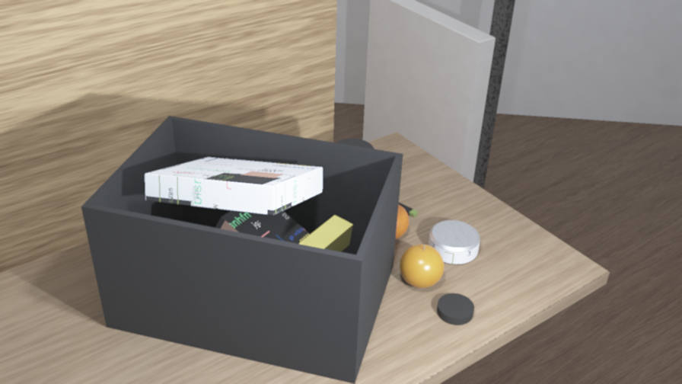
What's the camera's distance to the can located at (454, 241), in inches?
48.6 inches
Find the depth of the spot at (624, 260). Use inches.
108.4 inches
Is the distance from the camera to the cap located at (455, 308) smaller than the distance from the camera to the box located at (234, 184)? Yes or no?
No
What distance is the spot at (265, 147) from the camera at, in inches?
45.5 inches
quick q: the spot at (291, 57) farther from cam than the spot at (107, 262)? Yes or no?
Yes
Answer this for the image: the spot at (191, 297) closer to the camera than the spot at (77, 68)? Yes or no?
Yes
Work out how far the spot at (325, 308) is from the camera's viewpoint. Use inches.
37.8 inches
